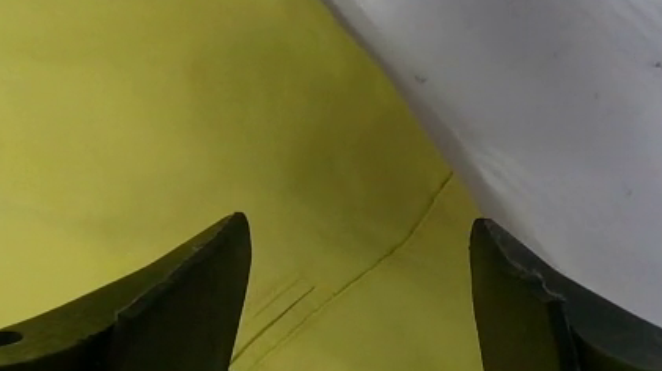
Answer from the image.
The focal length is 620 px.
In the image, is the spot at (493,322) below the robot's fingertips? yes
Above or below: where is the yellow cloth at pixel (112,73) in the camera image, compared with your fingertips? above
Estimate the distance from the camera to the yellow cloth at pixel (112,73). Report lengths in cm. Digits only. 19
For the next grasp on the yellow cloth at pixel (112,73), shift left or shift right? left
